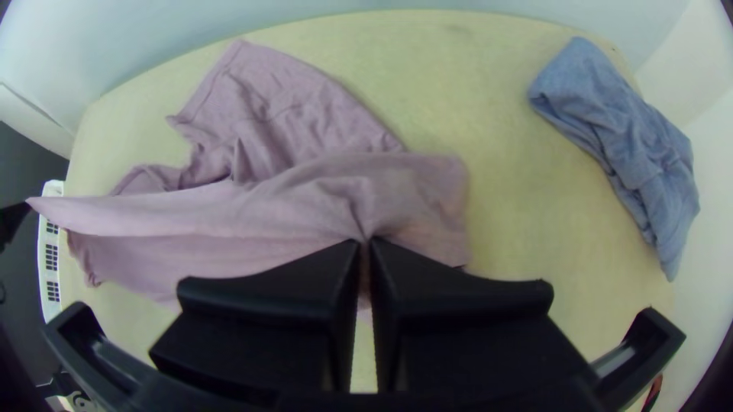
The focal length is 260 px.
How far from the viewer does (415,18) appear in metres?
0.278

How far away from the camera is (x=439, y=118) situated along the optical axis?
0.764 ft

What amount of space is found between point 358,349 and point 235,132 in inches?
9.62

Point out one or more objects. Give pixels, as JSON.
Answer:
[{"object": "shirt", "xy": [306, 191]}]

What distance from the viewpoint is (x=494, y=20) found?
26.7cm

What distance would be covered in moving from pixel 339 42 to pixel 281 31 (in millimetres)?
93

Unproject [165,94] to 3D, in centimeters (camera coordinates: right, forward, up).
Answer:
(-31.2, 30.3, 12.4)

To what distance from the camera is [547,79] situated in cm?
19.2

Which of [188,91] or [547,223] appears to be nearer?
[547,223]

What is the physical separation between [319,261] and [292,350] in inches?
1.45

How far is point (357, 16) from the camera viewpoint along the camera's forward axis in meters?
0.290

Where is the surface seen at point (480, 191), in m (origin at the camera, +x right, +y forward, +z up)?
(0.096, 0.209, -0.014)

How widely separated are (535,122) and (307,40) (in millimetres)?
275

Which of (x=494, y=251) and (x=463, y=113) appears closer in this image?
(x=494, y=251)

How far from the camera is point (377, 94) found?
248 millimetres

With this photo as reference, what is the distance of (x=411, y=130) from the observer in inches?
9.16

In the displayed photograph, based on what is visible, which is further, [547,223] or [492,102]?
[492,102]

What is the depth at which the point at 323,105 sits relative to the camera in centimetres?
25.1
